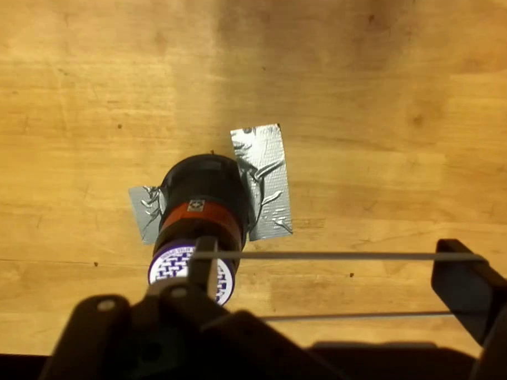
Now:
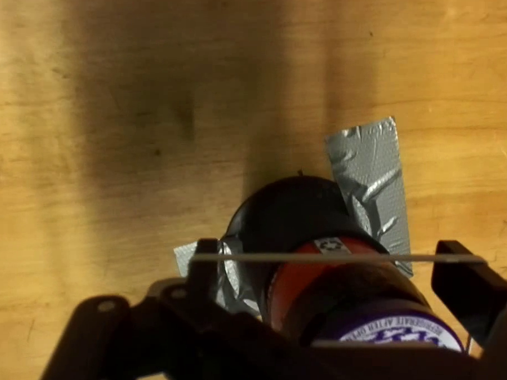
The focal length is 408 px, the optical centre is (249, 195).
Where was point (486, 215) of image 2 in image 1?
[349, 202]
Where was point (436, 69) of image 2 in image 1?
[311, 96]
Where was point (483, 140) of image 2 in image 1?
[347, 149]
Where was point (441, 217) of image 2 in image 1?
[314, 197]
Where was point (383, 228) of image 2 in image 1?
[270, 198]
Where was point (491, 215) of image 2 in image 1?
[353, 202]
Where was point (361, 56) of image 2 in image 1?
[256, 82]
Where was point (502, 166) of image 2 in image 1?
[363, 169]
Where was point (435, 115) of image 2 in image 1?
[310, 127]
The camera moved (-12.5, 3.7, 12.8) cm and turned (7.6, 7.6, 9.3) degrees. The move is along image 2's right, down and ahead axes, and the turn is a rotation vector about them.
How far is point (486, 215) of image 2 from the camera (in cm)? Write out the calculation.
Match in image 1: (349, 202)
Lens distortion: small
Corrected for the turn = (349, 202) rotated by (-7.6, -7.6, -9.3) degrees = (298, 244)
Parallax in x = 298 - 486 = -188 px
Pixels from centre = 298 - 249 = 49 px
Depth = (focal length · move right - pixels from centre · move ahead) / parallax = (408 · (-12.5) - 49 · 12.8) / (-188) = (-5100 - 627.2) / (-188) = -5727.2 / (-188) = 30.5 cm
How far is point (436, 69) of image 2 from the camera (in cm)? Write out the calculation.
Match in image 1: (311, 96)
Lens distortion: small
Corrected for the turn = (311, 96) rotated by (-7.6, -7.6, -9.3) degrees = (244, 148)
Parallax in x = 244 - 436 = -192 px
Pixels from centre = 244 - 249 = -5 px
Depth = (focal length · move right - pixels from centre · move ahead) / parallax = (408 · (-12.5) - (-5) · 12.8) / (-192) = (-5100 - (-64)) / (-192) = -5036 / (-192) = 26.2 cm
